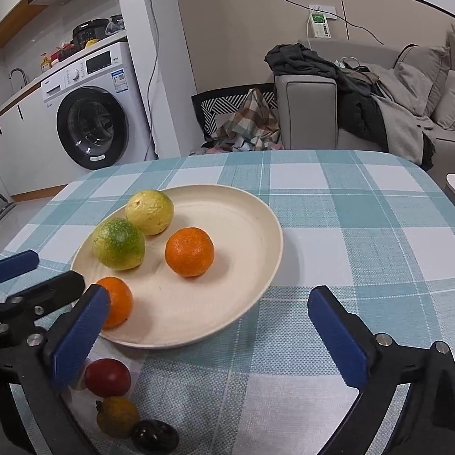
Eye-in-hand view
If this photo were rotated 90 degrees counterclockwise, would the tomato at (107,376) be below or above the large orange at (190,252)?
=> below
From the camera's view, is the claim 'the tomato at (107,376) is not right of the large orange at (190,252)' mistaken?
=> no
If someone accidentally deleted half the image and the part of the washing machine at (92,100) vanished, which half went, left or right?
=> left
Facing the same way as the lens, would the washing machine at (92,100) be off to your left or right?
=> left
